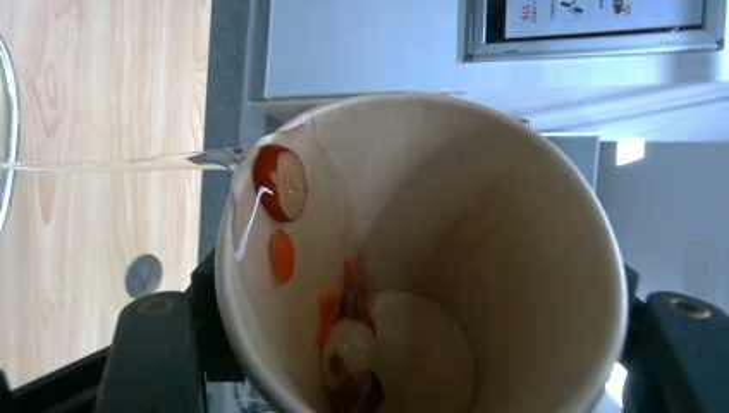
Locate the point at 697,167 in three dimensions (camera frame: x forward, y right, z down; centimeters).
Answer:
(186.2, 167.7, -19.3)

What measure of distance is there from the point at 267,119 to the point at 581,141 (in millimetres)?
1584

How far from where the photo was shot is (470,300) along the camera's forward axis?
0.133m

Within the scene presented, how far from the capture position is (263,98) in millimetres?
1606

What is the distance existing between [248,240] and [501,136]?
0.211 ft

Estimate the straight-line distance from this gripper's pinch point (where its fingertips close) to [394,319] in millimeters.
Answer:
50

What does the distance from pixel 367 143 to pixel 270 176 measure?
30 millimetres

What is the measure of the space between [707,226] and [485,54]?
1.527 meters

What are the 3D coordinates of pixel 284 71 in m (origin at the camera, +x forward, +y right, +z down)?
(1.578, -0.334, -0.571)

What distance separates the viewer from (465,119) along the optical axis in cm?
9.4

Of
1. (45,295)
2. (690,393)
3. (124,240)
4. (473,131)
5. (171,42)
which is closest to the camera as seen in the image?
(690,393)

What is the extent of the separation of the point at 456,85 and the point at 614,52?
53.3cm

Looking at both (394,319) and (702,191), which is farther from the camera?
(702,191)

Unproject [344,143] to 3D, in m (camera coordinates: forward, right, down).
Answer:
(0.099, -0.005, -0.017)

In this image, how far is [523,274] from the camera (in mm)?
95

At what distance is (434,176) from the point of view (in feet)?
0.374

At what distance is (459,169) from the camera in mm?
107

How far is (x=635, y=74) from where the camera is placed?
1.262 meters

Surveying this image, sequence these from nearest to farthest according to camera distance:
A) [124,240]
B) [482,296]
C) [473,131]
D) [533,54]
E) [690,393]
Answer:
[690,393]
[473,131]
[482,296]
[124,240]
[533,54]

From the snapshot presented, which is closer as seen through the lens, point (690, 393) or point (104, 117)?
point (690, 393)

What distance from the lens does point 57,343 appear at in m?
0.322

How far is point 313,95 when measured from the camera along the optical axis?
1.544m

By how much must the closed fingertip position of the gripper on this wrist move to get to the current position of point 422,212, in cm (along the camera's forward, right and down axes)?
(1.5, 1.1, -0.4)

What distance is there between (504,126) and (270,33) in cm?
172.2

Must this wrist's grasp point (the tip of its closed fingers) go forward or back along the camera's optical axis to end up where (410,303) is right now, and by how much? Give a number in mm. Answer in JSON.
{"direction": "forward", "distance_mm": 41}

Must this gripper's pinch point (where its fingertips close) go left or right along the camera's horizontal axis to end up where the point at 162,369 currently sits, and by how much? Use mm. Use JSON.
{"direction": "left", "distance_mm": 37}
